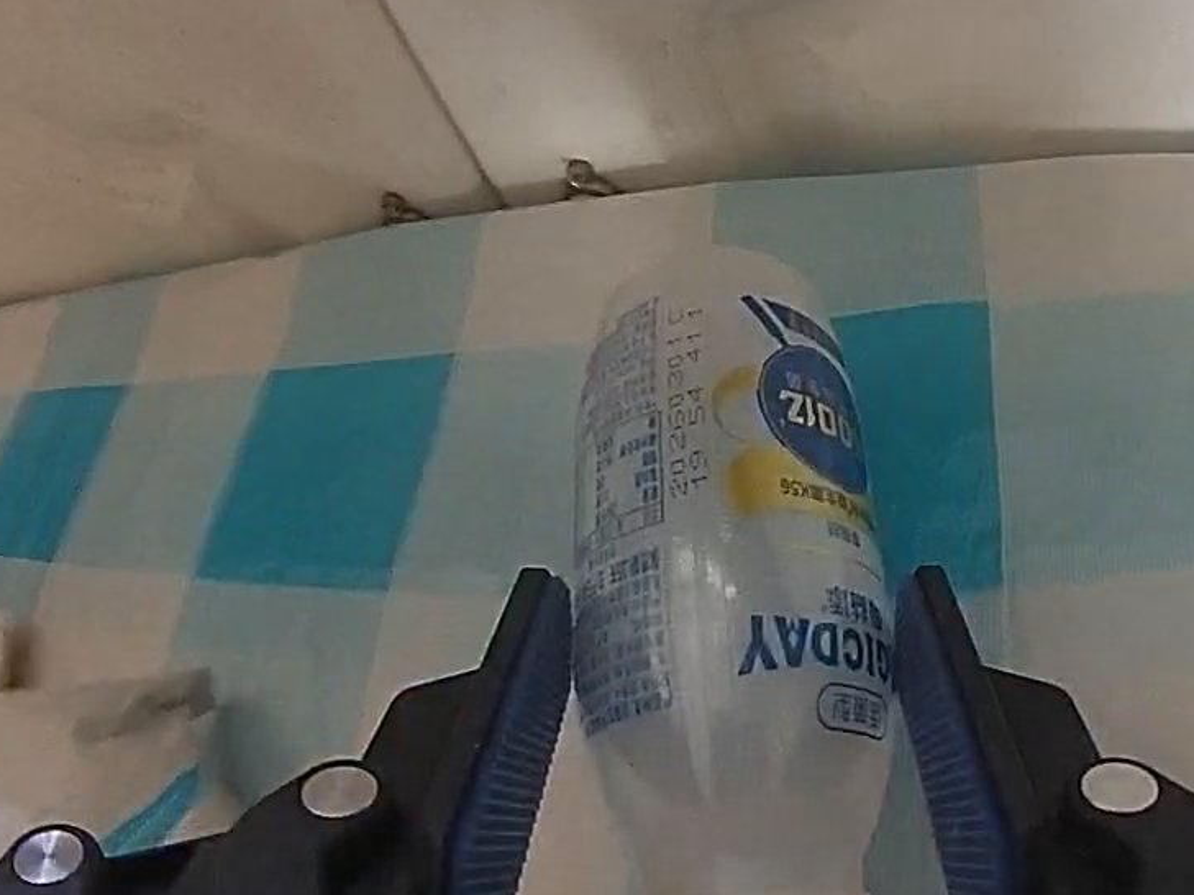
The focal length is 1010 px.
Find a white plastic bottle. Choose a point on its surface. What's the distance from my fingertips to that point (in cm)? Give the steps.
Where the fingertips would meet: pixel (754, 626), depth: about 12.9 cm
White plastic bottle: pixel (733, 608), depth: about 10.9 cm
Ahead = object depth - fingertip depth = 10.9 - 12.9 = -2.0 cm
Right of the fingertips: about -0.2 cm
Down from the fingertips: about -0.8 cm
Distance = sqrt(ahead^2 + right^2 + down^2) = sqrt((-2.0)^2 + (-0.2)^2 + (-0.8)^2) = 2.2 cm
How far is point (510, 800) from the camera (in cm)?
8.8
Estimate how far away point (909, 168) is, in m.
0.217
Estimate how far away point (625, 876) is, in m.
0.133
